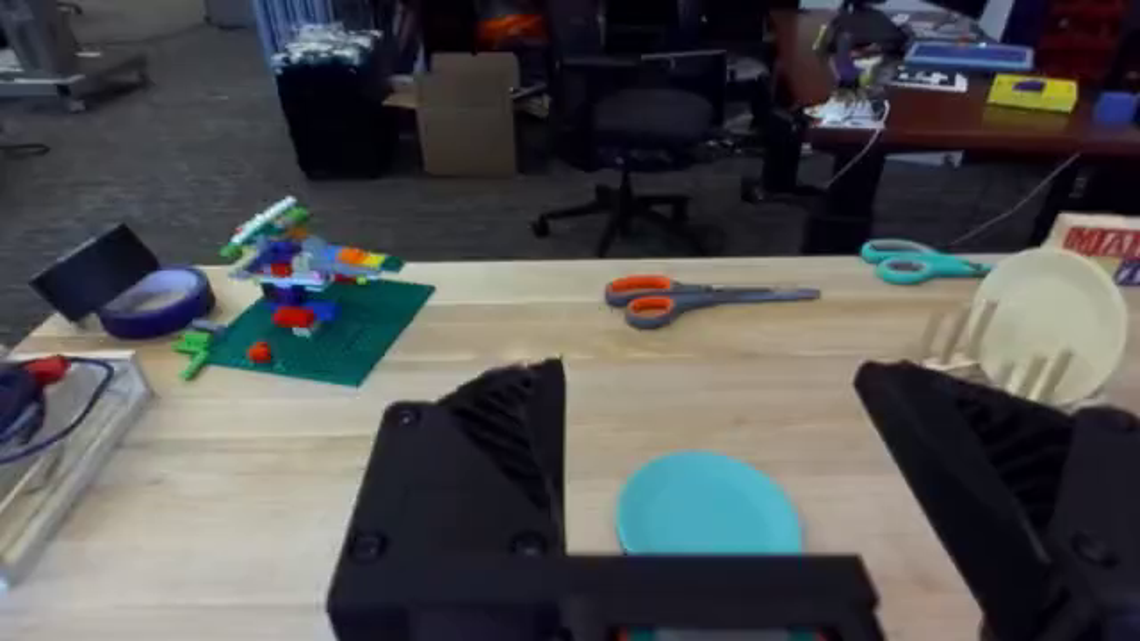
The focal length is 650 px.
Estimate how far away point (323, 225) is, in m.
2.783
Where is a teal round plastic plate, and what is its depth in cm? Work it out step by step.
Position in the image: (702, 506)
Edge pixels: (618, 503), (789, 503)
Size in the image = 789 - 618 = 171 px
Physical size: about 11.0 cm
Distance from the camera = focal length * physical size / size in the image = 650 * 11.0 / 171 = 41.8 cm
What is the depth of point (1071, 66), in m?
2.503
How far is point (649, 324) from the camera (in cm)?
59.1
